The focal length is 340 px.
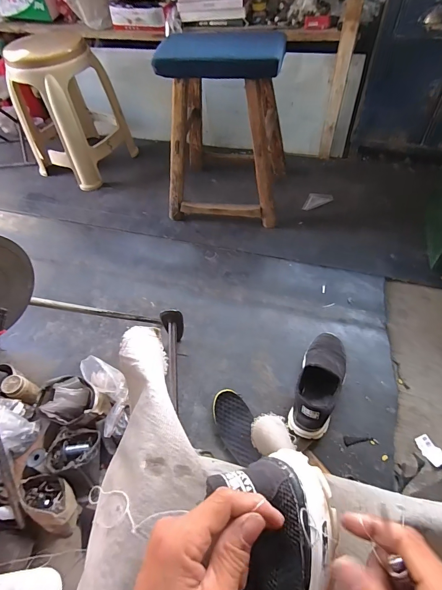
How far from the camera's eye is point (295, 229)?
108.0cm

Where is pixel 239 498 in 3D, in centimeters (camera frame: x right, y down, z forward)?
(1.3, 14.6, 24.1)

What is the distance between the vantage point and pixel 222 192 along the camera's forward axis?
1.273m

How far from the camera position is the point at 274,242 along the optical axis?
105.7 centimetres

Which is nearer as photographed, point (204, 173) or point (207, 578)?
point (207, 578)

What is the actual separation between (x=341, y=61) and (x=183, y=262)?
0.760 m

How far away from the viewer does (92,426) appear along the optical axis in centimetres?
70.8

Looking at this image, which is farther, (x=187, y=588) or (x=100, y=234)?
(x=100, y=234)

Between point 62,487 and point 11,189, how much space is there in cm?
109.7

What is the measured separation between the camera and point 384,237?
1040 mm

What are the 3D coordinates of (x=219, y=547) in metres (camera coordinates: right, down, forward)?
(-0.001, 0.171, 0.227)

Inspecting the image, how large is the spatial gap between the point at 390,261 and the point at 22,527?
3.589ft

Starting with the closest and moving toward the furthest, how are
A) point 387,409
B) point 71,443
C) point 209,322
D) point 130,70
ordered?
point 71,443
point 387,409
point 209,322
point 130,70

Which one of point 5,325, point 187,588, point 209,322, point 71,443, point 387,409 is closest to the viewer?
point 187,588

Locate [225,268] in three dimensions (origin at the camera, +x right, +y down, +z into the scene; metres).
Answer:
(0.013, -0.079, 1.013)

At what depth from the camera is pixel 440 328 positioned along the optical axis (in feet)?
2.915

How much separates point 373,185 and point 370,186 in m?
0.012

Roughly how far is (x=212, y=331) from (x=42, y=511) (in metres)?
0.513

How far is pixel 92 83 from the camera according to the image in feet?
4.002

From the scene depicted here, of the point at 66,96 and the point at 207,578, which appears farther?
the point at 66,96

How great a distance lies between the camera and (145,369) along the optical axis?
384 mm

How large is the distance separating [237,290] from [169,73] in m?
0.577

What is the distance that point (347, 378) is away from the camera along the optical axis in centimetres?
80.8
